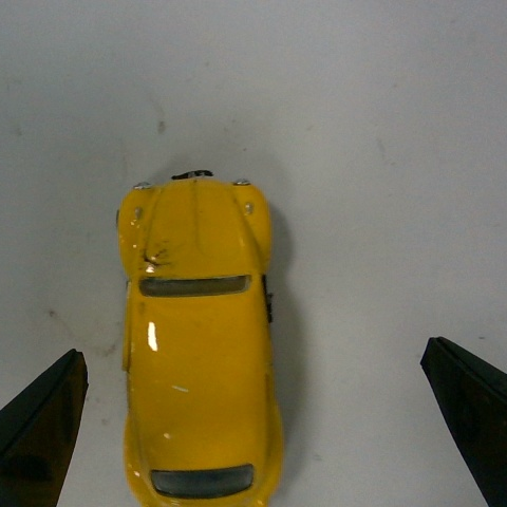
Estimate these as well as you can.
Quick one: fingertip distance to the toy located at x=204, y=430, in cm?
2.5
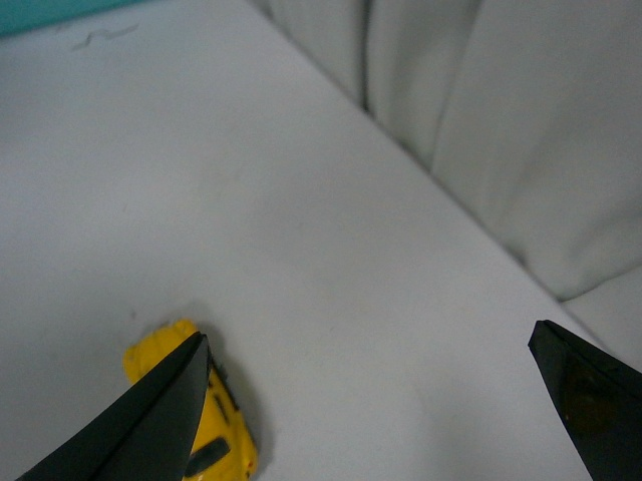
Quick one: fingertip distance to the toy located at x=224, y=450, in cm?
15.6
